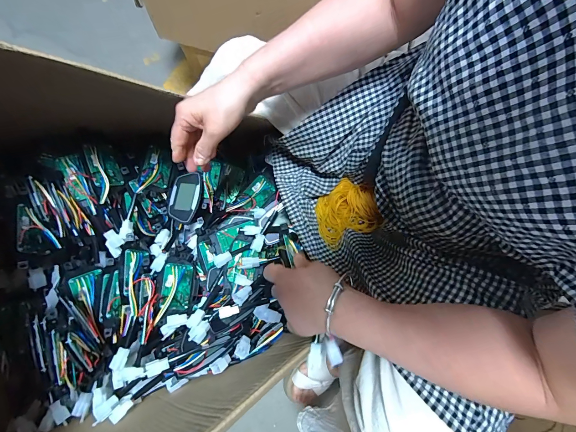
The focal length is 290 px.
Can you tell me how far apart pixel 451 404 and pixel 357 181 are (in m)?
0.371

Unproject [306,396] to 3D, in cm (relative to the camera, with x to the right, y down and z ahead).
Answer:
(4.4, 41.2, 65.9)

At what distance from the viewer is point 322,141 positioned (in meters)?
0.475

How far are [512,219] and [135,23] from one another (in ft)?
4.131

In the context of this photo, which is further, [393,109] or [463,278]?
[393,109]

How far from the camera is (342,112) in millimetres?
450

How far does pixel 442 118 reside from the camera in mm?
258

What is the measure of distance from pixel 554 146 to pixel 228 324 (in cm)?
44.9

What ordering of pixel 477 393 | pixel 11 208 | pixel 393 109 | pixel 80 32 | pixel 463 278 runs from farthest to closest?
pixel 80 32, pixel 11 208, pixel 393 109, pixel 463 278, pixel 477 393

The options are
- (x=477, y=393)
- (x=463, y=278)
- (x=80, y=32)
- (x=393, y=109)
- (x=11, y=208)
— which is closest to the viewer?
(x=477, y=393)

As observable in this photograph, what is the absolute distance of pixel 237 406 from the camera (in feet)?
0.990

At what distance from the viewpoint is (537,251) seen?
24.6 centimetres

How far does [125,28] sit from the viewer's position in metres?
1.019

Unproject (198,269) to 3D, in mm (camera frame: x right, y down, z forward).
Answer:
(-174, 104, 568)

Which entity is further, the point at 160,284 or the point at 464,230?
the point at 160,284

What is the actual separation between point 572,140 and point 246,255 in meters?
0.452

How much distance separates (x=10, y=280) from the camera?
0.464 m

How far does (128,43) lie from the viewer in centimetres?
103.5

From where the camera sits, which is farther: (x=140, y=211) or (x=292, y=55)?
(x=140, y=211)

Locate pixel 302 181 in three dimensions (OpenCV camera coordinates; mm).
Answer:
(28, -66, 551)

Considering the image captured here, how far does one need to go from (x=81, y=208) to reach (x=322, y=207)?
0.413 m

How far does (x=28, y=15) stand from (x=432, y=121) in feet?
4.512

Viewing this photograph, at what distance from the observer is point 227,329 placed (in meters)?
0.466
